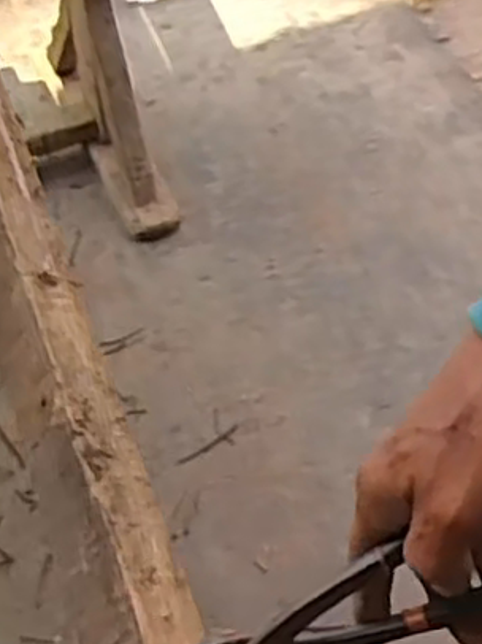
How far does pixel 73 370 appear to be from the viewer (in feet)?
1.916

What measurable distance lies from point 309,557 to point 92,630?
881 millimetres

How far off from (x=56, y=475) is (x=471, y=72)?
1691mm

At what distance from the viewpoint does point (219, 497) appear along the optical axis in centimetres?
143.7

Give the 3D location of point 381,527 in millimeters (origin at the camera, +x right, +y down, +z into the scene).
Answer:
(59, 87, 429)

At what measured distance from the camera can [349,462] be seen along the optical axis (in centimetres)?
145.1

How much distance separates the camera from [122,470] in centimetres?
54.5

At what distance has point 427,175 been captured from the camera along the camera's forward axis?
72.57 inches

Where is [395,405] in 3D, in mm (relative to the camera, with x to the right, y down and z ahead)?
(227, 124, 1521)

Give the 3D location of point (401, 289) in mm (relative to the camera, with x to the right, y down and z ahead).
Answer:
(258, -49, 1682)

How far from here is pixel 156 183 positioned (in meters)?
1.800

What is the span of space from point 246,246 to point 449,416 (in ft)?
4.470

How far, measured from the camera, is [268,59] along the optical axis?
209.7 centimetres

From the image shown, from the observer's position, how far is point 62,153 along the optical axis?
1.862 metres

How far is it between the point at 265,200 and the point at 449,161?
336 millimetres

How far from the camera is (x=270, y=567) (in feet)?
4.426

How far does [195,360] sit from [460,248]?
19.65 inches

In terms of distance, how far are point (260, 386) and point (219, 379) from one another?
0.210 ft
